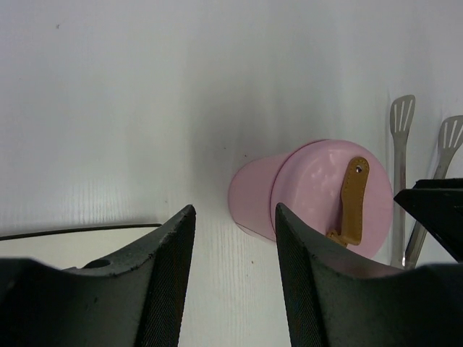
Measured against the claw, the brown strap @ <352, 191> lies right.
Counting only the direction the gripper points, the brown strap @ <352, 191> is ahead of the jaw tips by 4.9 centimeters.
